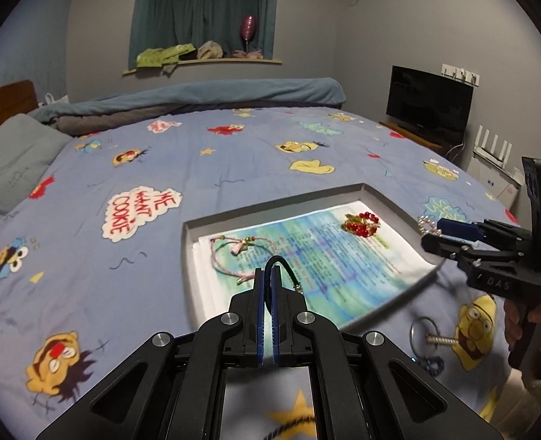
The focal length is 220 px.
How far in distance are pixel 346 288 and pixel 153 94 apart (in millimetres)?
1149

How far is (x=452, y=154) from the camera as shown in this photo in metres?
1.054

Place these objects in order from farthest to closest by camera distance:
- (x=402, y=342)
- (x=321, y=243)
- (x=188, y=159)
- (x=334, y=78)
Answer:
(x=334, y=78) → (x=188, y=159) → (x=321, y=243) → (x=402, y=342)

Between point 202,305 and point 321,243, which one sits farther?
point 321,243

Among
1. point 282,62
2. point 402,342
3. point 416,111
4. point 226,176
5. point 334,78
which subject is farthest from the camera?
point 334,78

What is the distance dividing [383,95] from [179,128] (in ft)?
5.905

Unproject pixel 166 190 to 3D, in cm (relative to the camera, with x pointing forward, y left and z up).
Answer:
(39.1, 20.0, 5.7)

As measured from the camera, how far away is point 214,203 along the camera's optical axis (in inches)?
14.11

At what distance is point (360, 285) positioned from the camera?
0.230m

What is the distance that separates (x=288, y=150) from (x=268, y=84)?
2.451ft

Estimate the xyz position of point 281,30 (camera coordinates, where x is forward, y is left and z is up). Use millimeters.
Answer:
(1701, -119, 1993)

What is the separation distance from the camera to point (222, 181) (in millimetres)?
418

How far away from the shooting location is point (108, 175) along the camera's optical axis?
1.444 ft

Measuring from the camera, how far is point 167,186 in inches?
15.89

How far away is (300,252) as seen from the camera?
0.902 ft

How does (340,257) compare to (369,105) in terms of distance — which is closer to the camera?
(340,257)

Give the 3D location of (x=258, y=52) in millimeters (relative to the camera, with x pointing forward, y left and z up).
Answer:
(1918, 126, 1834)

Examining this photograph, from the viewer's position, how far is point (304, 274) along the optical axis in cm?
24.7

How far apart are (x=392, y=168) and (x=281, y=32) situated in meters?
2.213

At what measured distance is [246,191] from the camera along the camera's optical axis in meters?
0.387

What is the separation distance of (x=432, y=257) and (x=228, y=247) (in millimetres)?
278

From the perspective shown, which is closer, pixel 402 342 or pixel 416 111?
pixel 402 342

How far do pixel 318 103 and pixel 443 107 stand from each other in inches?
35.33
